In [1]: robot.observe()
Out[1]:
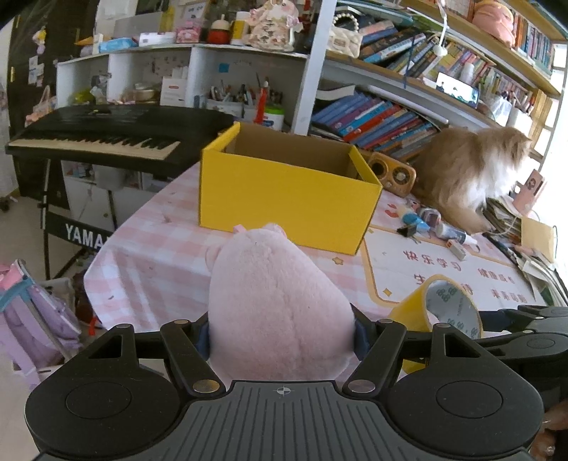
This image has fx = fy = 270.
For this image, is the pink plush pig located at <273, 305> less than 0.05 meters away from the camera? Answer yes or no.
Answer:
No.
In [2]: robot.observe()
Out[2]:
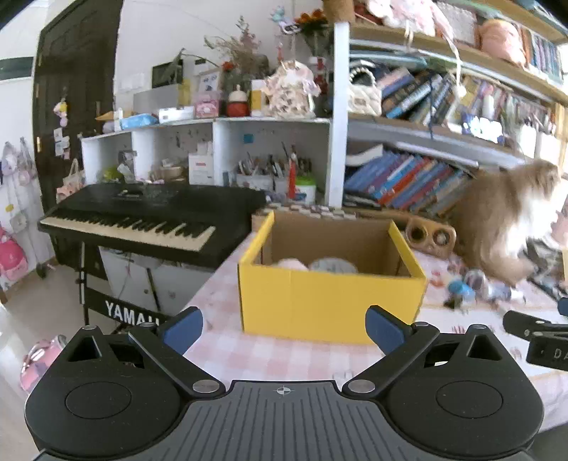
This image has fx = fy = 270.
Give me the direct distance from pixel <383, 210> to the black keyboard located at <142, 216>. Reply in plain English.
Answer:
Straight line: 0.745 meters.
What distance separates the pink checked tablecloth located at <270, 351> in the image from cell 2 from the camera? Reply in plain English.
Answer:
0.336 meters from the camera.
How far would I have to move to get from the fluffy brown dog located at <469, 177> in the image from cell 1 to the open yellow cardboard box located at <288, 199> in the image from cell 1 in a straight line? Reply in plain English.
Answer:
0.547 meters
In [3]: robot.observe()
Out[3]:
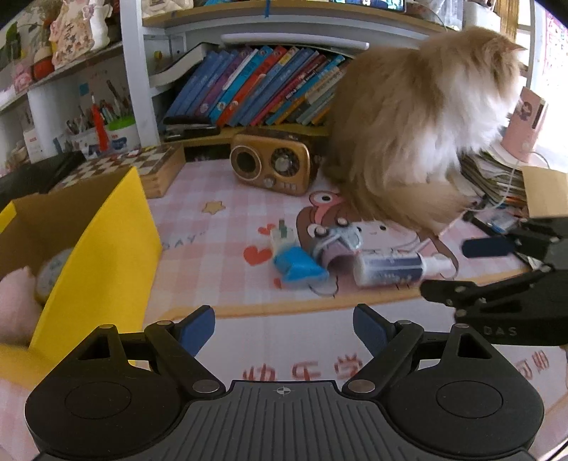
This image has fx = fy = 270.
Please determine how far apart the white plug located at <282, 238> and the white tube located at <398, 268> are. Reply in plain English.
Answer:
Roughly 0.125 meters.
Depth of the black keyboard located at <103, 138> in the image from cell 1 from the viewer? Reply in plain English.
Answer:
About 0.590 meters.
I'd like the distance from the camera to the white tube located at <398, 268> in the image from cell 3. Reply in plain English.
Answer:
About 0.249 meters.
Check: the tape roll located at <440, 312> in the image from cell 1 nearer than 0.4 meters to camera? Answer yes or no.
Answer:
Yes.
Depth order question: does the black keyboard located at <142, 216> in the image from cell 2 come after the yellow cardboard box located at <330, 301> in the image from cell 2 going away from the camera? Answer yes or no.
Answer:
Yes.
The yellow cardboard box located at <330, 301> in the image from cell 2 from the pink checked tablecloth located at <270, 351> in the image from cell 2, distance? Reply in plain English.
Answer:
That's roughly 0.107 meters.
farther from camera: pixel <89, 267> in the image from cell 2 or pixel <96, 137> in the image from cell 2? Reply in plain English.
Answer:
Pixel <89, 267> in the image from cell 2 is deeper.
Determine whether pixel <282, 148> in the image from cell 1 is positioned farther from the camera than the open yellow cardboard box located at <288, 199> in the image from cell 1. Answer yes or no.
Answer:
Yes.
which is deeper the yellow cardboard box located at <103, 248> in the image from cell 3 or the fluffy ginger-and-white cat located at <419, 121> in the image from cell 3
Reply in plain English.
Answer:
The fluffy ginger-and-white cat.
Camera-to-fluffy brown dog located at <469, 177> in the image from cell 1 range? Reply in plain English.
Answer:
Roughly 0.563 meters.
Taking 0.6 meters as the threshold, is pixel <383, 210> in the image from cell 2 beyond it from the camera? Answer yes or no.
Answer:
Yes.
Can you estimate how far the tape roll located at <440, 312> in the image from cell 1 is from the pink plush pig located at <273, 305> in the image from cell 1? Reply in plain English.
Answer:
It comes to 0.183 meters.
